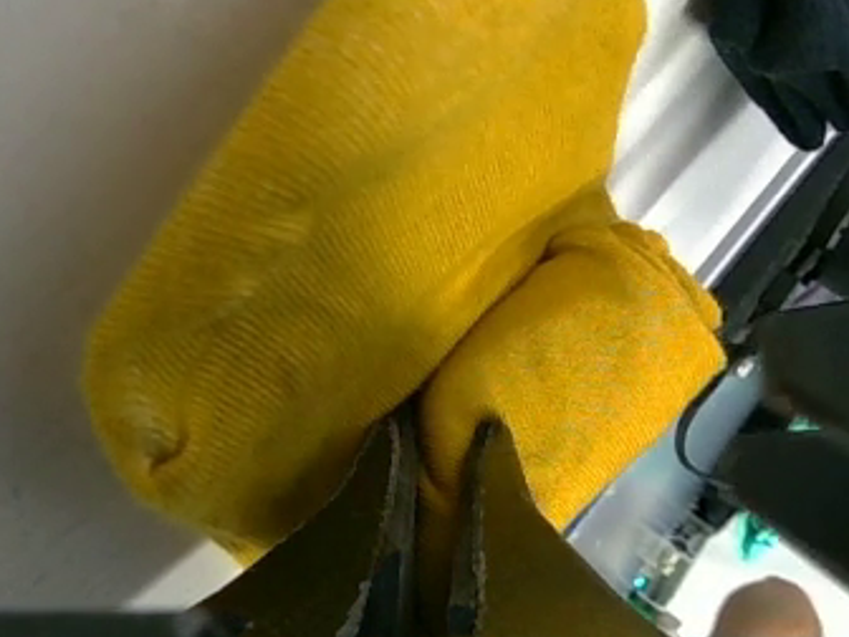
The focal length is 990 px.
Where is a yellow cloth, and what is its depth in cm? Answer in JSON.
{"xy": [403, 221], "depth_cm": 10.8}
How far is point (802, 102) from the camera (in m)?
0.202
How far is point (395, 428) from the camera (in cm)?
13.3
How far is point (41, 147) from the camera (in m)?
0.074
